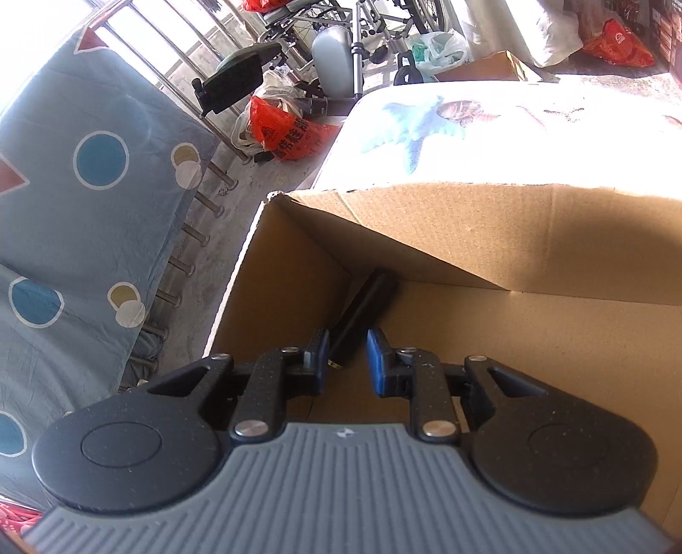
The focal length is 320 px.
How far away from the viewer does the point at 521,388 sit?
73mm

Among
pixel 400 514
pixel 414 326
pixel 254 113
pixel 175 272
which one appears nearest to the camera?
pixel 400 514

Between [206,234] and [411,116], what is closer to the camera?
[411,116]

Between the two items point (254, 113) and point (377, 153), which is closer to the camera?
point (377, 153)

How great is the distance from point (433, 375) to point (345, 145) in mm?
339

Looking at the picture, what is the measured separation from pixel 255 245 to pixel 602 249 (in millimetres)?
205

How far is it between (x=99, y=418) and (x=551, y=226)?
7.37 inches

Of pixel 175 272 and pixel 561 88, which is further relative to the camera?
pixel 175 272

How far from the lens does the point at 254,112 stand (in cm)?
106.8

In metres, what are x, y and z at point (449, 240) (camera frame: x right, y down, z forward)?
(0.061, -0.013, 0.183)

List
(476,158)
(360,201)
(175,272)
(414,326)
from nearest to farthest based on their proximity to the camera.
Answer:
(360,201) → (414,326) → (476,158) → (175,272)

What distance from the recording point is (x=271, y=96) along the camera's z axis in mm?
1182

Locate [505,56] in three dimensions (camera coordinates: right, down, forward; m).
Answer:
(0.559, -0.720, 0.846)

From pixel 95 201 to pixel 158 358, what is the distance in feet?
2.34

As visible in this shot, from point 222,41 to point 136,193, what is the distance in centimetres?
92.4

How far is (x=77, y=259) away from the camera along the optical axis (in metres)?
0.85

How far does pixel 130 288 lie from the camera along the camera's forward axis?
1.05 metres

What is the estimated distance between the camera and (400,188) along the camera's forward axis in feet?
0.51

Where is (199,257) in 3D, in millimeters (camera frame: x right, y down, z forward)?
(-664, -21, 1344)

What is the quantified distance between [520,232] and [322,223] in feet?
0.41

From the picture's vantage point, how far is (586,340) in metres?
0.17

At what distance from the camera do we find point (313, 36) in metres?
1.33

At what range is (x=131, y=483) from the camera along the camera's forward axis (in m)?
0.04
